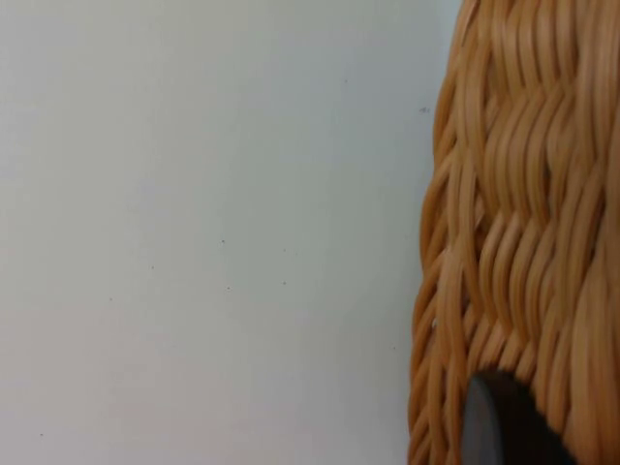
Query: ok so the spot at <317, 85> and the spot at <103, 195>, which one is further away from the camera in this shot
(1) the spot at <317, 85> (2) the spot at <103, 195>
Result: 1
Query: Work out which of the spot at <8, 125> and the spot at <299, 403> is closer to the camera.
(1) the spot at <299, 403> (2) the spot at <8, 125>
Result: 2
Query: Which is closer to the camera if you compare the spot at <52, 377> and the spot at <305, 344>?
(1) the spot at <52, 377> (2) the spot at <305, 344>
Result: 1
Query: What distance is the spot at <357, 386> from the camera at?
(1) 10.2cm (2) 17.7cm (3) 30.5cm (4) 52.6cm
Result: 3
